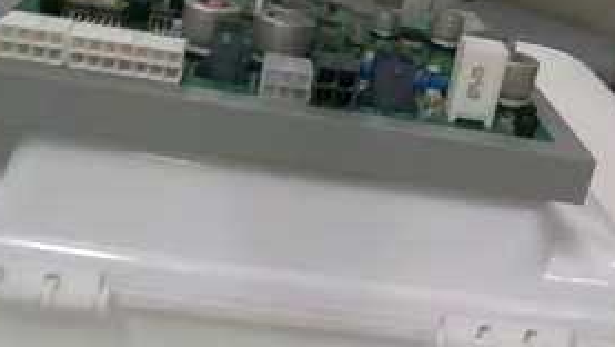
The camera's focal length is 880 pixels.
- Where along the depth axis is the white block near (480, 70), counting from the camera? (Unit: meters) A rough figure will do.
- 0.26 meters
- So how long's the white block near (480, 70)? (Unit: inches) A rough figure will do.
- 1 inch
